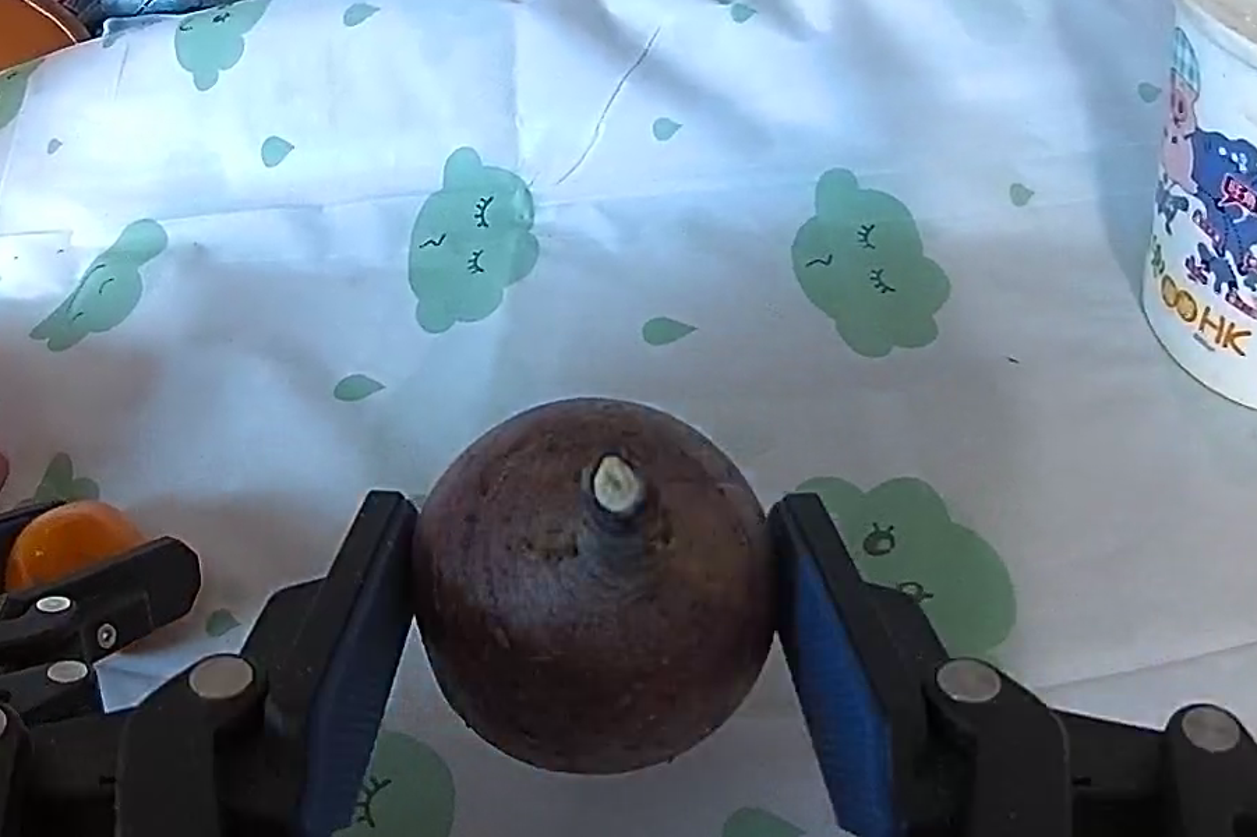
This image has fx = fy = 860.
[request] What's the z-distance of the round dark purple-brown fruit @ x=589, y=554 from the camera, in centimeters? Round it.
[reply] Its depth is about 9 centimeters.
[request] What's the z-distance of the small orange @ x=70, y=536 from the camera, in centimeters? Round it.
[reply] Its depth is about 16 centimeters.
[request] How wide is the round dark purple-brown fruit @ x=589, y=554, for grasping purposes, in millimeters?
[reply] 45 millimeters wide.
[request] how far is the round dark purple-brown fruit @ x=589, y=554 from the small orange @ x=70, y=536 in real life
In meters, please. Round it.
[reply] It comes to 0.14 meters.
